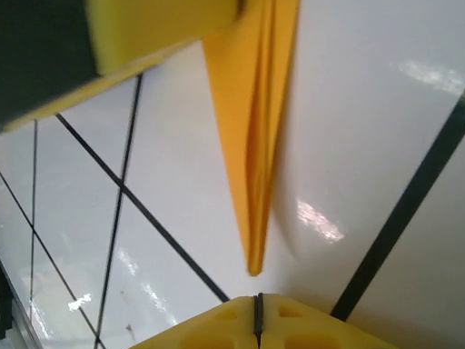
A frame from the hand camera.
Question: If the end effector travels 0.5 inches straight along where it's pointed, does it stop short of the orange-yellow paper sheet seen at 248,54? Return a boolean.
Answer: true

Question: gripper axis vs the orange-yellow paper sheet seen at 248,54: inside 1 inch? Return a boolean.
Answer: false

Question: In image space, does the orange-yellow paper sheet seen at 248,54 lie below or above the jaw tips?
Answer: above

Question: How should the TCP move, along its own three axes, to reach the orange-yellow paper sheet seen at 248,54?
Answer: left 0.1 inches, up 2.4 inches, forward 1.1 inches

